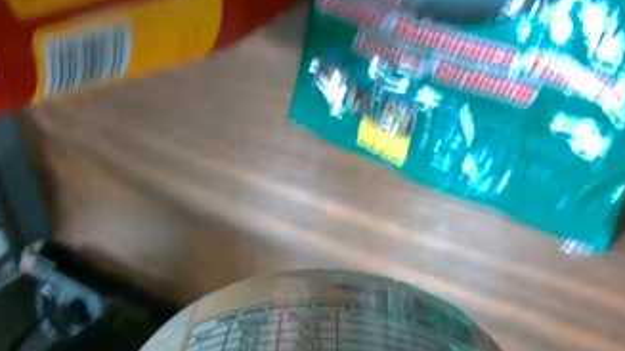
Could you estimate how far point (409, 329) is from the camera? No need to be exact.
0.08 metres
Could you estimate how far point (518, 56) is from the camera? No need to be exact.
0.20 metres
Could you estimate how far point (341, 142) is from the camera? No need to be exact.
0.26 metres
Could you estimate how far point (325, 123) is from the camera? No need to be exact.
0.26 metres
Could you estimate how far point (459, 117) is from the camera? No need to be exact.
0.22 metres
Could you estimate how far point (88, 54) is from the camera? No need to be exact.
0.20 metres
